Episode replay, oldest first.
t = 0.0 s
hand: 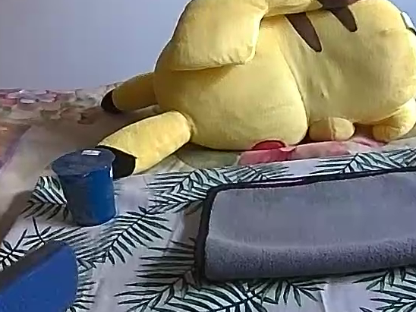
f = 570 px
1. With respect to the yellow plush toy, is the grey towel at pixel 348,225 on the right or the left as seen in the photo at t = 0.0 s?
Right
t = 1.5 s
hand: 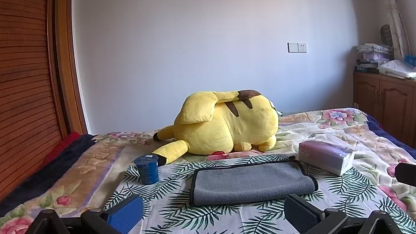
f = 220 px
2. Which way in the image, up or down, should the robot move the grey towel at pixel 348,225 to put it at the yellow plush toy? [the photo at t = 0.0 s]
Up
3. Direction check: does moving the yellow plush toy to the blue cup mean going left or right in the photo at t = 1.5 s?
Left
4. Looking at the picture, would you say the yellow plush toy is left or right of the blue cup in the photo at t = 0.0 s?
Right
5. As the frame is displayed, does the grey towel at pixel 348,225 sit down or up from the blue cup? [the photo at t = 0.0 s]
Down
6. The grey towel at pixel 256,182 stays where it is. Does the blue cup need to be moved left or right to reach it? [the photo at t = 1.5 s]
Right
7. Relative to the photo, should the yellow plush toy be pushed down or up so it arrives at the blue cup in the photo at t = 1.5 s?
Down
